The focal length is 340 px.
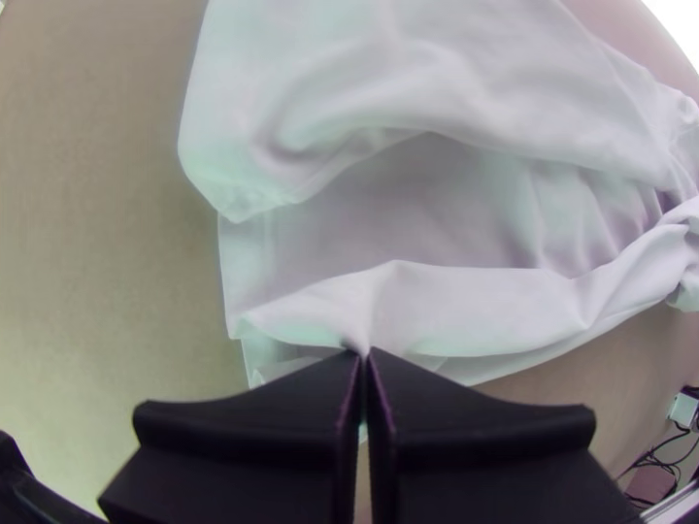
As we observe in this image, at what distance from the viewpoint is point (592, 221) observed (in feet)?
0.664

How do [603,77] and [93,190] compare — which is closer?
[93,190]

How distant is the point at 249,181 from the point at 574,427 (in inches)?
5.15

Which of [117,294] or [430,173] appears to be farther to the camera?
[430,173]

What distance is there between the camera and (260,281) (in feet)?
0.493

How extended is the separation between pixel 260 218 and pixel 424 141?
0.093 metres

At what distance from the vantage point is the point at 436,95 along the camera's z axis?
0.428ft

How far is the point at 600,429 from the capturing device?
0.262 metres

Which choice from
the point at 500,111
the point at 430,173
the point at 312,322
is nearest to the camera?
the point at 312,322

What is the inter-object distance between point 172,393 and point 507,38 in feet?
0.888

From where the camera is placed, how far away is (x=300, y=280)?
6.05 inches

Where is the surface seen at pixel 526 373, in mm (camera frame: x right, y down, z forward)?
(127, 80, 208)

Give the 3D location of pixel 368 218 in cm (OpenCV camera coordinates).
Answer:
(0.9, -2.1, 16.2)

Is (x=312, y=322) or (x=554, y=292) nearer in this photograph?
(x=312, y=322)

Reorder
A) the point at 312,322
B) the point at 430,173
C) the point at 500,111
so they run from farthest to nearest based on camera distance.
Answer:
the point at 430,173 > the point at 500,111 > the point at 312,322

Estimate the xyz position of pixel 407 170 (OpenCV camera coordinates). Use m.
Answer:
(0.029, -0.047, 0.165)

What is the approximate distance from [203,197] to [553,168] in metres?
0.210

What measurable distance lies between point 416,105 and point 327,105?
38mm

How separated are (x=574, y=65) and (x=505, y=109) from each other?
0.303 feet

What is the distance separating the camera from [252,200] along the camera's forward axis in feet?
0.445

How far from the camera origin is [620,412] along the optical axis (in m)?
0.272

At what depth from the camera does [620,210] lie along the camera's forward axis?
21.0 centimetres

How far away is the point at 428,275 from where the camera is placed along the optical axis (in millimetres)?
166
